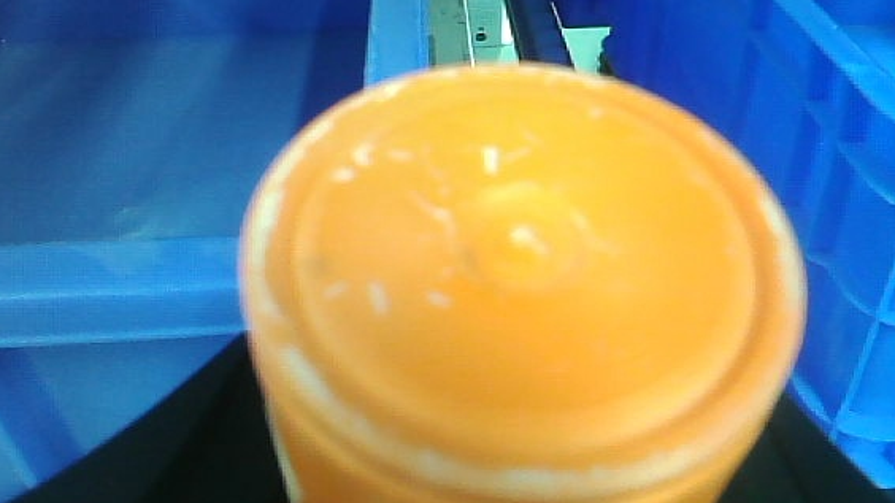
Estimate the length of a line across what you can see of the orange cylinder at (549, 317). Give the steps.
Actual size ≈ 5.2 cm
Edge pixels: (246, 317), (803, 317)
Apparent size = 803 − 246 = 557 px
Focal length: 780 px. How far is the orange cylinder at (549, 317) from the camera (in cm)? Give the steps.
Distance = focal length × actual size / apparent size = 780 × 5.2 / 557 = 7.3 cm
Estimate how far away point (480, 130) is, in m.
0.09
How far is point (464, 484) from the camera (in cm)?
6.5
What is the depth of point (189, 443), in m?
0.08
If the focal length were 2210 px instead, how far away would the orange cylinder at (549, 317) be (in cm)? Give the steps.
Distance = focal length × actual size / apparent size = 2210 × 5.2 / 557 = 20.6 cm
